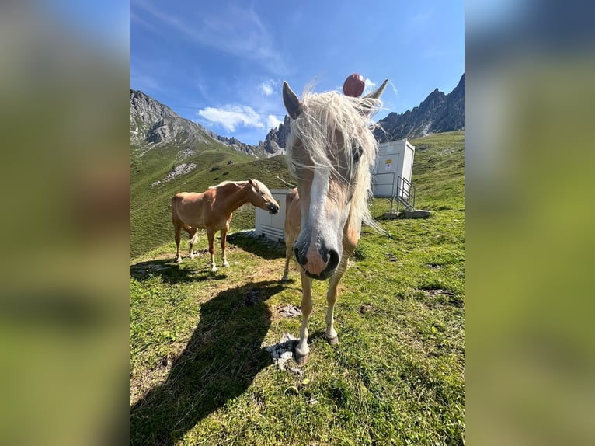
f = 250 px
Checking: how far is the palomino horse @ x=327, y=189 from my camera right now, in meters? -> Estimated at 1.24 m.
